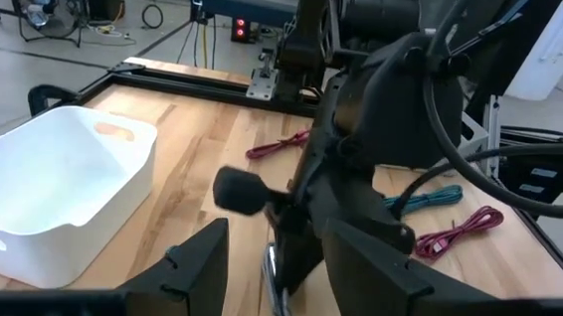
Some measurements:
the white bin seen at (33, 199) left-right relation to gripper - Left
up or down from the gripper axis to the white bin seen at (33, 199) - Down
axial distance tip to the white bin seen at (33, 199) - 0.245 meters
